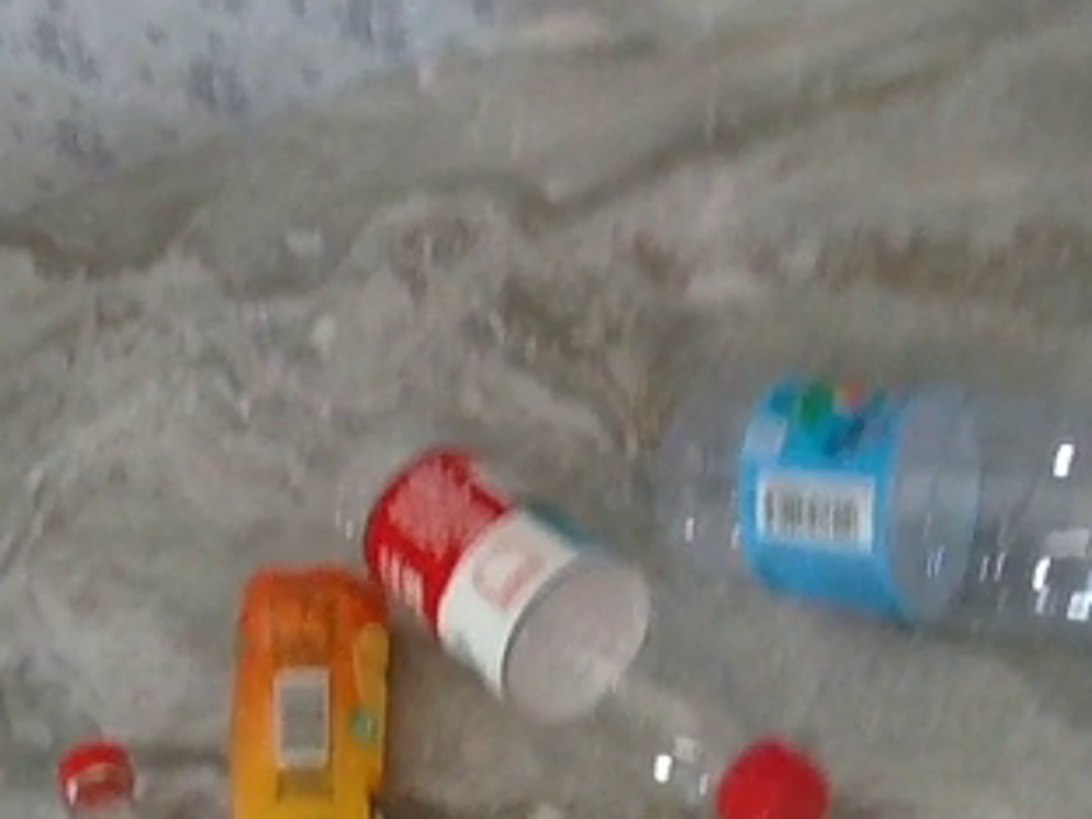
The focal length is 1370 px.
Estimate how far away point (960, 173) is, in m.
0.504
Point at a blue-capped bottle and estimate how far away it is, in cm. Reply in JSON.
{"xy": [922, 505], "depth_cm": 38.5}
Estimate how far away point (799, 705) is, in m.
0.443
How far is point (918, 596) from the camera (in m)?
0.396
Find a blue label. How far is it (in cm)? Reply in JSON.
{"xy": [820, 442], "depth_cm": 40.2}
